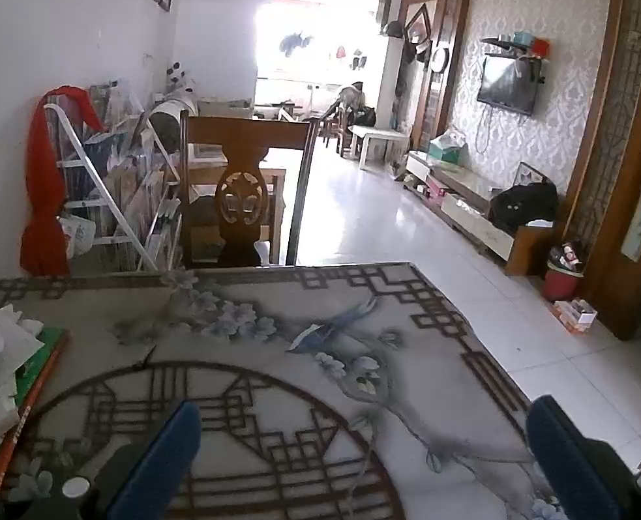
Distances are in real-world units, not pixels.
Question: Find the distance between pixel 441,366 and pixel 458,450. A rough figure will do.
Answer: 6 inches

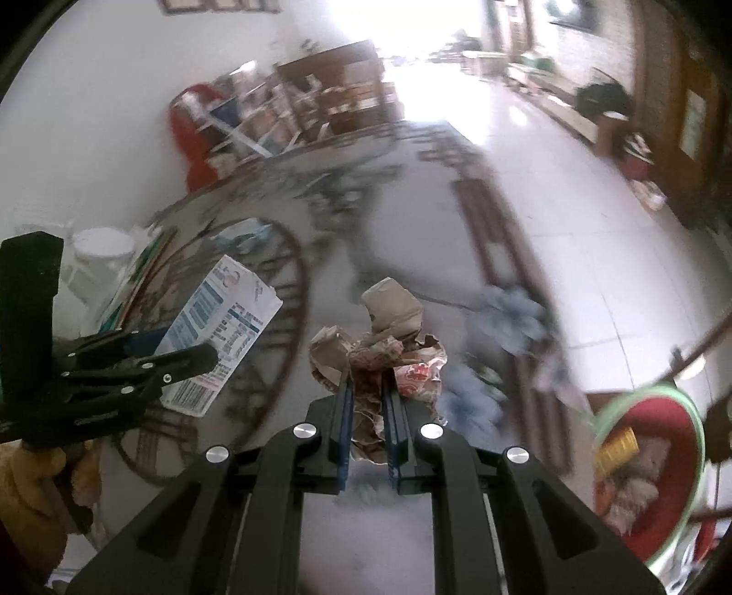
Question: Find the distance between pixel 359,381 and pixel 255,282. A rough figure will do.
Answer: 4 inches

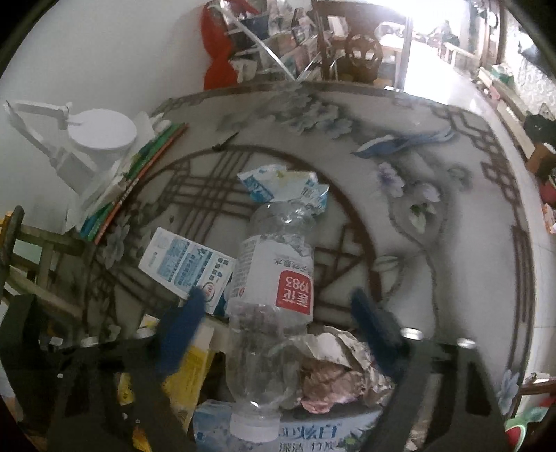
Question: Find the distance between pixel 387,174 and pixel 402,268. A rough figure will do.
Answer: 4 inches

